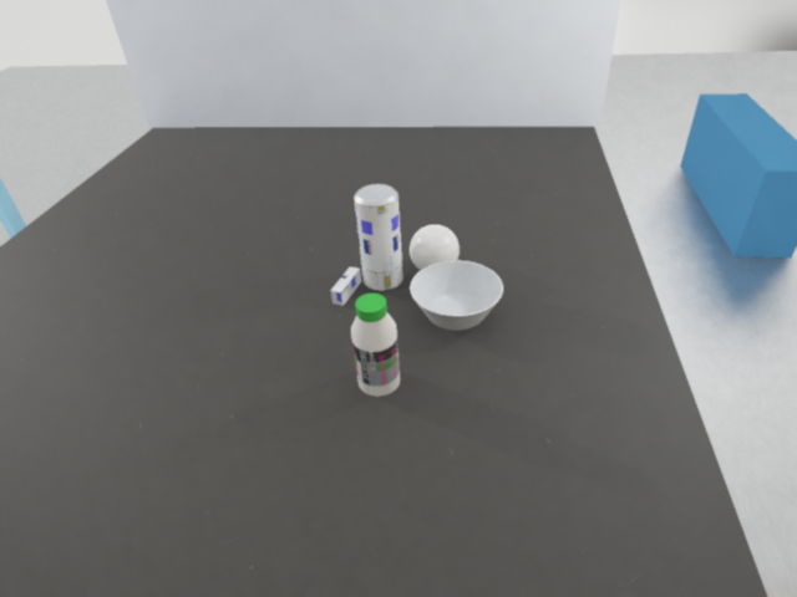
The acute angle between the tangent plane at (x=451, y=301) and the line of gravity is 90°.
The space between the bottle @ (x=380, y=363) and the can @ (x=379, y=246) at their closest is 14cm.
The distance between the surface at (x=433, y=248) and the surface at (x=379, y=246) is 7cm.
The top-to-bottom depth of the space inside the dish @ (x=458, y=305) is 4cm.
